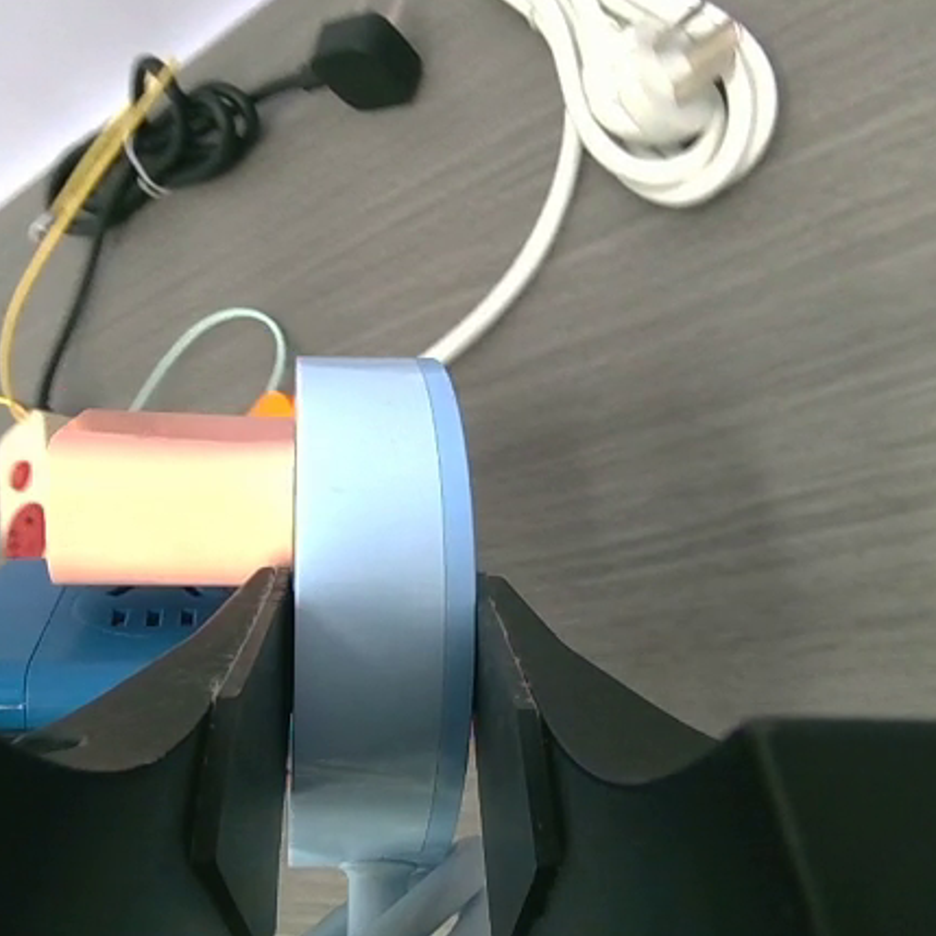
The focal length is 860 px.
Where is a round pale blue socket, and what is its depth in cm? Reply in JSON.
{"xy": [387, 544], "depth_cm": 12.6}
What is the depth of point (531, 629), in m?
0.115
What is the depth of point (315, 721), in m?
0.129
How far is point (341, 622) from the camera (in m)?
0.125
